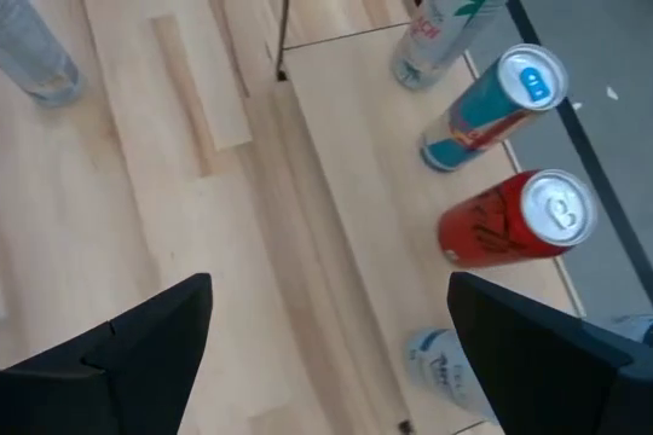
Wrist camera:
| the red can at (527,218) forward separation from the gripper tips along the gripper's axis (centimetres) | 15.3 |
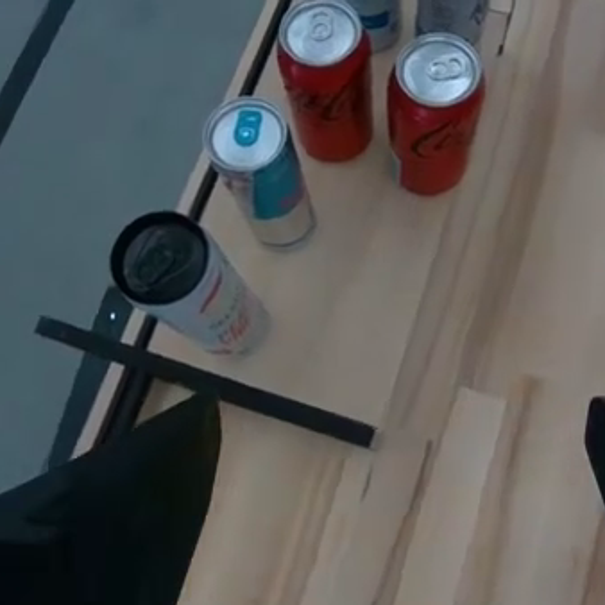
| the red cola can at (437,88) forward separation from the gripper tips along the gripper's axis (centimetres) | 30.2 |
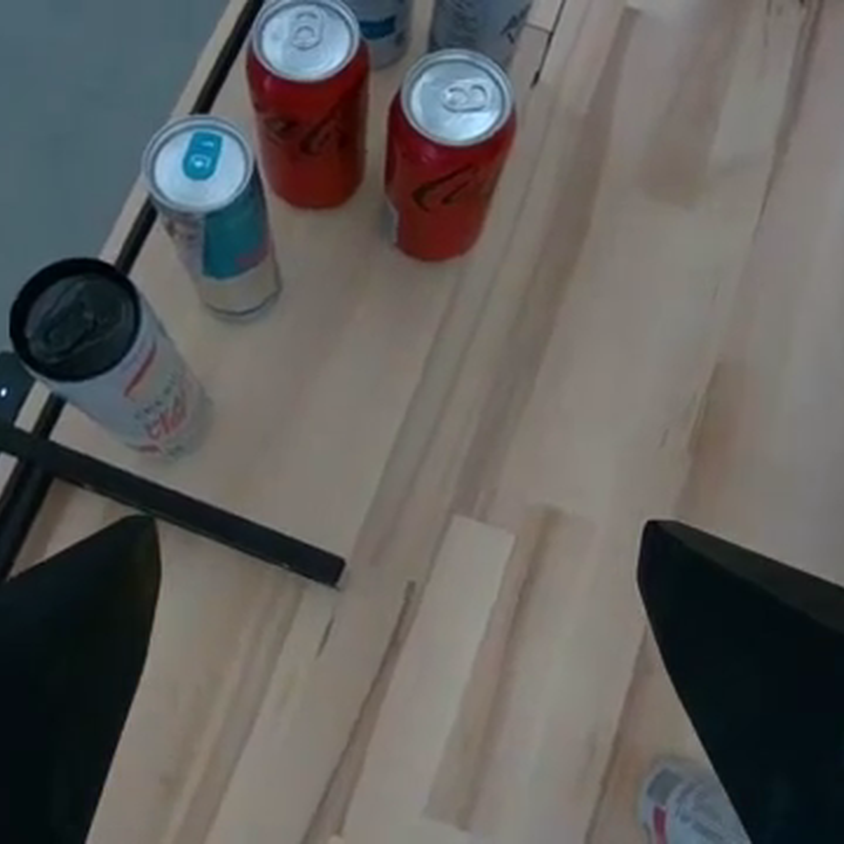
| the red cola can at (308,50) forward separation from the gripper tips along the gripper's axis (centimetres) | 32.4 |
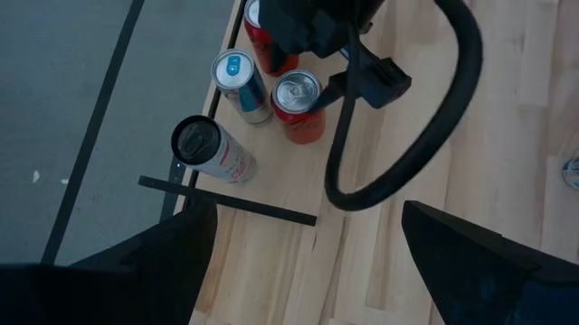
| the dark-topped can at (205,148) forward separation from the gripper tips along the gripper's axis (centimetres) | 19.1 |
